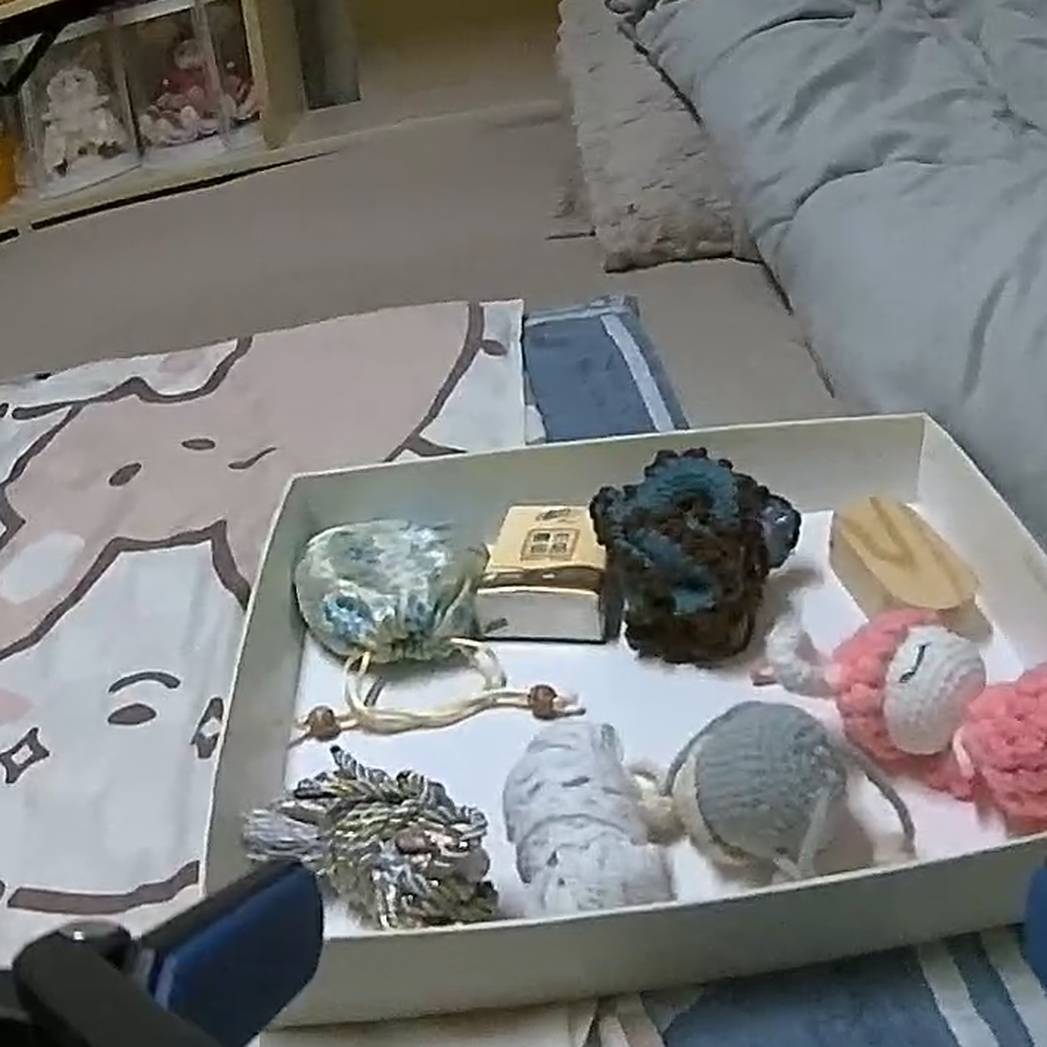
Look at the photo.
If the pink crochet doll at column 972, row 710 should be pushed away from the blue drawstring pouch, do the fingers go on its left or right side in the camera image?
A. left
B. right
A. left
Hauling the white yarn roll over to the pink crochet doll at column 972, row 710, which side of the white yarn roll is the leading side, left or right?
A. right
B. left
A. right
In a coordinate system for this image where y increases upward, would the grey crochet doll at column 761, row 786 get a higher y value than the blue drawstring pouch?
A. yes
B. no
B. no
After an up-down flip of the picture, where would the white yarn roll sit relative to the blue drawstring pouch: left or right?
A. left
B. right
B. right
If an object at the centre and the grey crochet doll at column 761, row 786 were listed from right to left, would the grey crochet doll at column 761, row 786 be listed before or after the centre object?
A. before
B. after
A. before
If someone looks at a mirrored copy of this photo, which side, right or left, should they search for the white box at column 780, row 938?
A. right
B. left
B. left
